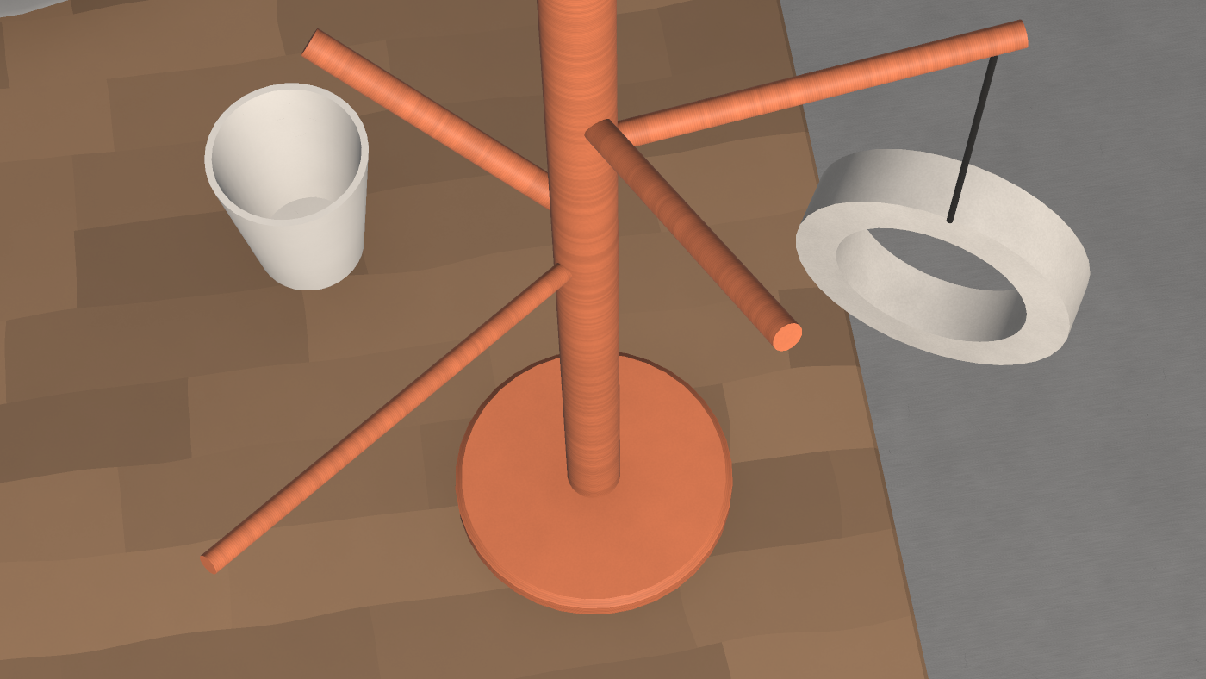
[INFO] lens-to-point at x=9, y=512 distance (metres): 0.974
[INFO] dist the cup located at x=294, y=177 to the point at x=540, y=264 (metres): 0.116
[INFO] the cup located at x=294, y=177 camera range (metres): 1.019
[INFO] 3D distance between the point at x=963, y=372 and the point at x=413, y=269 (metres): 0.940
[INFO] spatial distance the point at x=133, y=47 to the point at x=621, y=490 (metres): 0.323
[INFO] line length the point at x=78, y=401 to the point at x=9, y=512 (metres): 0.057
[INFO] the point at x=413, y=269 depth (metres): 1.021
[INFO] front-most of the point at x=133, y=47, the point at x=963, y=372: point at x=133, y=47
